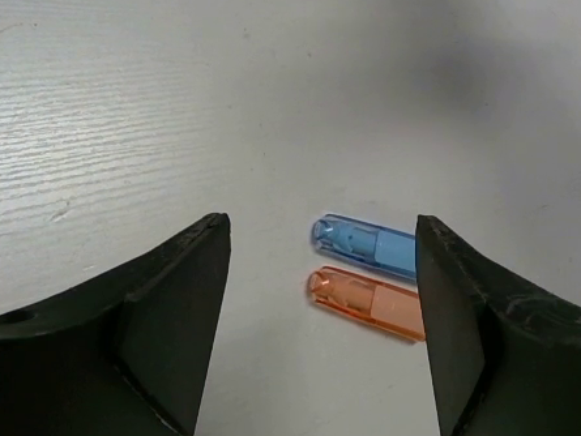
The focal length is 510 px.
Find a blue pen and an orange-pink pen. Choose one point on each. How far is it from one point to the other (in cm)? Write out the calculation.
Blue pen: pixel (381, 248), depth: about 29.7 cm
Orange-pink pen: pixel (388, 307), depth: about 29.0 cm
Difference in the image plane: about 3.2 cm
Depth difference = 29.7 - 29.0 = 0.7 cm
Distance = sqrt(difference in the image plane^2 + depth difference^2) = sqrt(3.2^2 + 0.7^2) = 3.3 cm
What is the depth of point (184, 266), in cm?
10.8
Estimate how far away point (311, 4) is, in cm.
31.9
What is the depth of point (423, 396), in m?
0.31
